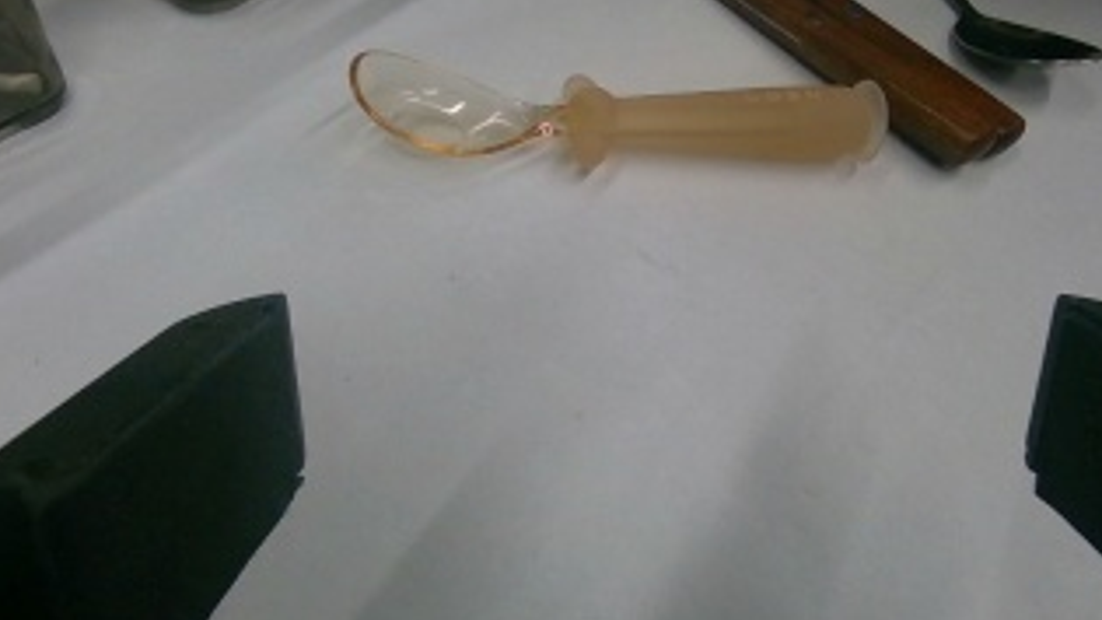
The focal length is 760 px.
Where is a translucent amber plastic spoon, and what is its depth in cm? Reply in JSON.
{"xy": [813, 120], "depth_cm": 18.6}
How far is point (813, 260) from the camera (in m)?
0.173
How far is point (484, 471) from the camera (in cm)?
13.0
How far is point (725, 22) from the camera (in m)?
0.231
